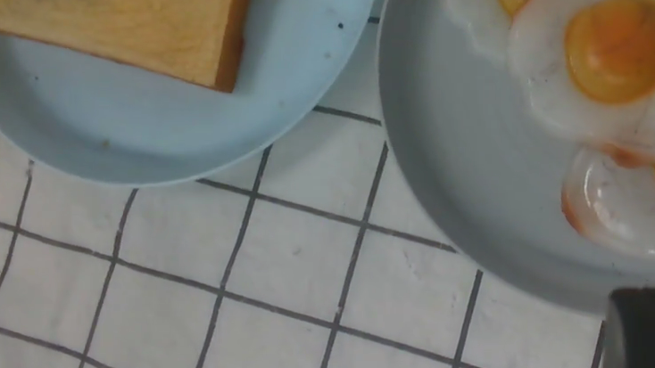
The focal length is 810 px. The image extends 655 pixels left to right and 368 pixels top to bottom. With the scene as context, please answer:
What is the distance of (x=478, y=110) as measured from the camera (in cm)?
30.5

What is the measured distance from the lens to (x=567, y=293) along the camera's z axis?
0.278m

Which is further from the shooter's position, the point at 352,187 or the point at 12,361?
the point at 12,361

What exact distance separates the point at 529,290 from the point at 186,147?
0.151m

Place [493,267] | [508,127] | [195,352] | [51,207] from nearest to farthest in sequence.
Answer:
[493,267] → [508,127] → [195,352] → [51,207]

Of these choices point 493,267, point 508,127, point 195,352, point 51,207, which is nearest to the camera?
point 493,267

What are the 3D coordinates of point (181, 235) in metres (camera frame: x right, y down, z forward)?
(-0.058, 0.021, 0.335)

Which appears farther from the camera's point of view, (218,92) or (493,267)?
(218,92)

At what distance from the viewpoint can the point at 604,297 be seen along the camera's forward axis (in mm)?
276

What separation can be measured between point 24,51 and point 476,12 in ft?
0.645

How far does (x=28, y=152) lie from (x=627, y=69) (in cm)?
23.3

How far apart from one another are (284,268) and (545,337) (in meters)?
0.103

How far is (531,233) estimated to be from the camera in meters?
0.294

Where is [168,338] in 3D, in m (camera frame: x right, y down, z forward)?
(-0.062, 0.061, 0.330)

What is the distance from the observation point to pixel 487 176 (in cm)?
30.1

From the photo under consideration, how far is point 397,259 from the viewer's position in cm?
30.9

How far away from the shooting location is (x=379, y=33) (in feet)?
0.988

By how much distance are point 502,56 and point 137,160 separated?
15.3cm

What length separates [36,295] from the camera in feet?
1.147

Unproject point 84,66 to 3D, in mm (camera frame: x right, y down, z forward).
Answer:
(-103, -51, 358)

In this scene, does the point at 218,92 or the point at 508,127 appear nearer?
the point at 508,127

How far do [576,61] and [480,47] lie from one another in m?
0.040

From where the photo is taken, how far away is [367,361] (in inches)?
12.08
